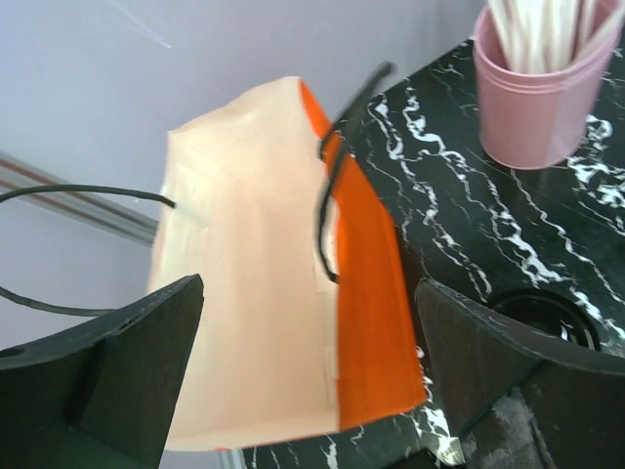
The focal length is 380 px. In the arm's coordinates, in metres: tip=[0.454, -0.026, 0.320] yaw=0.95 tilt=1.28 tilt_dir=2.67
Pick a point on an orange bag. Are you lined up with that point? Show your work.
Orange bag: pixel (246, 175)
Where the gripper would land if it went straight down: (430, 353)
Offset right in the picture ~ -0.120 m
Offset up in the picture ~ 0.143 m
Picture right, in the arm's axes = (cos(yaw), sin(yaw)) = (cos(0.95), sin(0.95)) = (0.582, 0.813)
Picture up, in the arm's axes = (-sin(yaw), cos(yaw)) = (-0.813, 0.582)
Move = offset right * picture right + offset up * picture up = -0.120 * (0.582, 0.813) + 0.143 * (-0.813, 0.582) = (-0.186, -0.014) m
Goal = tip + move = (0.454, -0.026) + (-0.186, -0.014) = (0.268, -0.040) m
Distance to move = sqrt((-0.186)**2 + (-0.014)**2) = 0.187 m
Lined up (within 0.02 m)? 0.187 >= 0.02, so no
